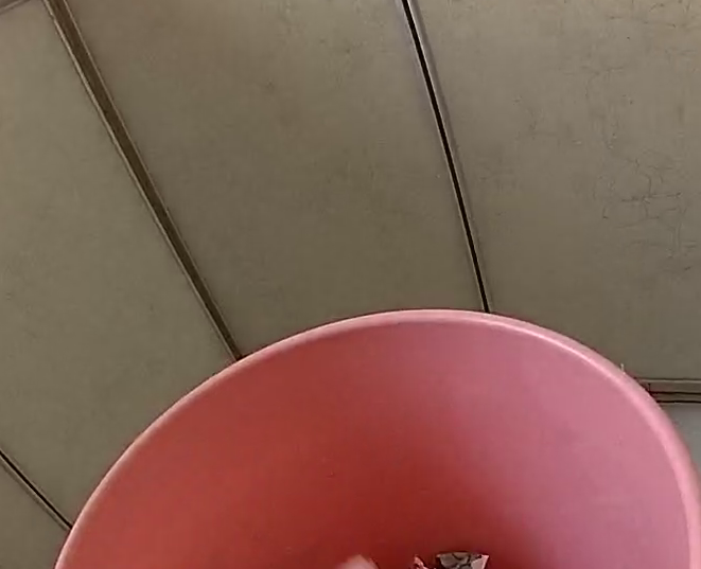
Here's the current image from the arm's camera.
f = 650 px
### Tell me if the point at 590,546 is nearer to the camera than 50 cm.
yes

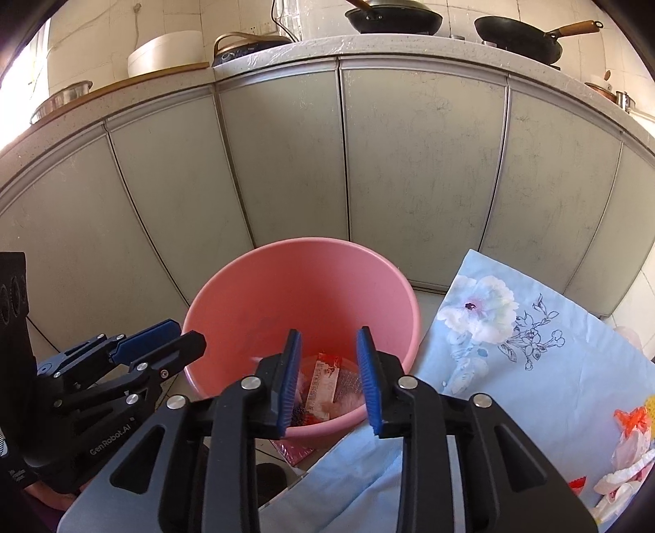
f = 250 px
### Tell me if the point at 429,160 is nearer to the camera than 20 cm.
no

